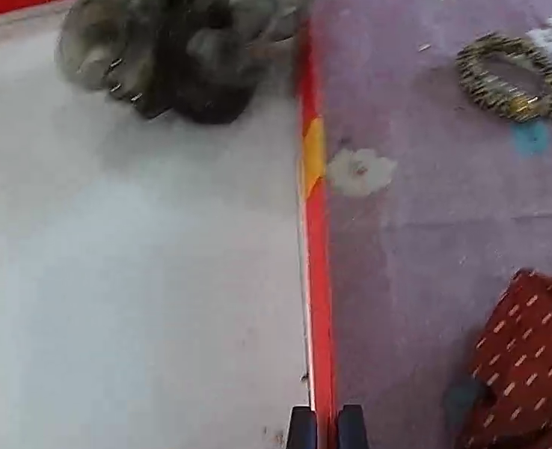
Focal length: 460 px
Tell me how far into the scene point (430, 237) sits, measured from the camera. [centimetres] 16.9 cm
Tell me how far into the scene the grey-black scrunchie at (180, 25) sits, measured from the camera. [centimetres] 16.0 cm
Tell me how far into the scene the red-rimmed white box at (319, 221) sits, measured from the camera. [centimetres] 15.7 cm
